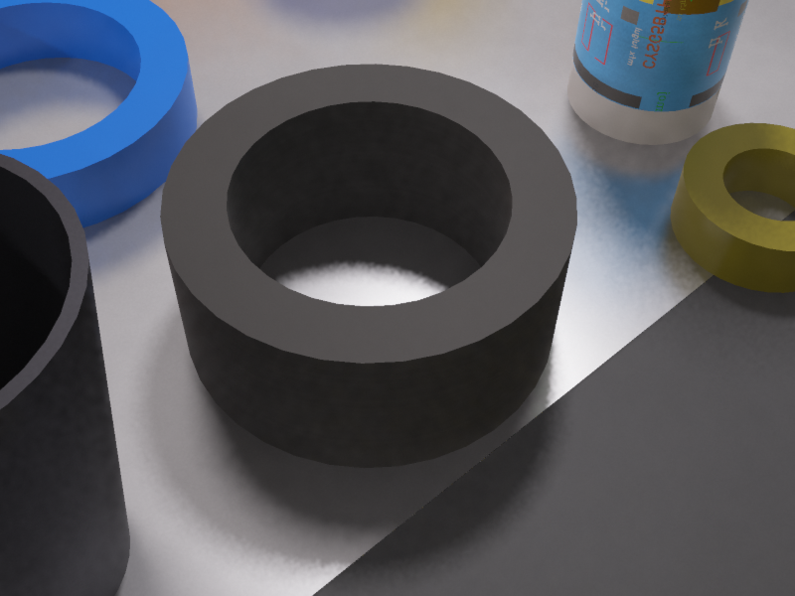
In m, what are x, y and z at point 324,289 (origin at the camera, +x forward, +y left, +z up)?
(0.324, 0.022, 0.003)

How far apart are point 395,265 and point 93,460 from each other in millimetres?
138

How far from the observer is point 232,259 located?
0.876ft

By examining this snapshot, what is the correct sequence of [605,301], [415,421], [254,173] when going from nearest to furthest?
[415,421]
[254,173]
[605,301]

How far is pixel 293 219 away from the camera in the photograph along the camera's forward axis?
33.1cm

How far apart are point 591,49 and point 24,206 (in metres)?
0.21

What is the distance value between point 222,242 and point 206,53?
0.15 m

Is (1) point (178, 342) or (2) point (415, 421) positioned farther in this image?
(1) point (178, 342)

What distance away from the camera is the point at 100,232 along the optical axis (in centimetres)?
33.7

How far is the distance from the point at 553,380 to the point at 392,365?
2.83 inches

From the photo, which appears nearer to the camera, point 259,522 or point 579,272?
point 259,522

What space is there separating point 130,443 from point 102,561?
51 mm

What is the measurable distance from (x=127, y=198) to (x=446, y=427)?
13.6 cm

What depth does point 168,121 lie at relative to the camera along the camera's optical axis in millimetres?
341

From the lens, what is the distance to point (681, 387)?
0.30 metres

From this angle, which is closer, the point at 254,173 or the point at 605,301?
the point at 254,173

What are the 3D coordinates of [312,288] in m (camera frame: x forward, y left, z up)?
(0.324, 0.026, 0.003)

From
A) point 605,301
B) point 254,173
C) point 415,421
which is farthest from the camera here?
point 605,301

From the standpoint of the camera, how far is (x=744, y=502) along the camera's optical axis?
28.0cm

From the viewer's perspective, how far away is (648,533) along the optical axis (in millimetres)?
274

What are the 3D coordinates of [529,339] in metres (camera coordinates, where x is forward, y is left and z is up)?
(0.271, -0.034, -0.011)

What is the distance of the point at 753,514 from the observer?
0.28 m

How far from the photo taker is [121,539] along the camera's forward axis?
0.831ft
